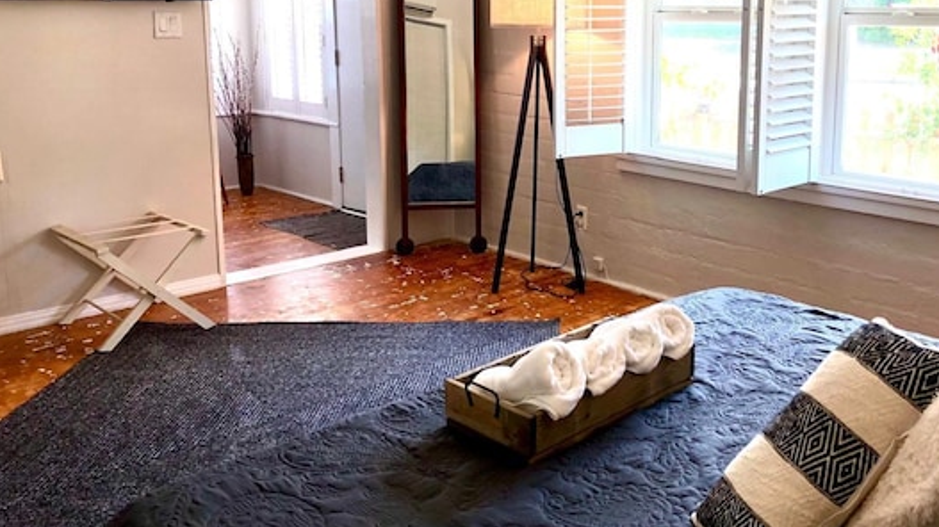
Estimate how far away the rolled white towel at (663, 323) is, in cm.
197.2
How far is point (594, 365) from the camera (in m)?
1.798
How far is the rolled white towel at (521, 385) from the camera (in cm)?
170.8
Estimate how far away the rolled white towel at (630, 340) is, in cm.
187.5
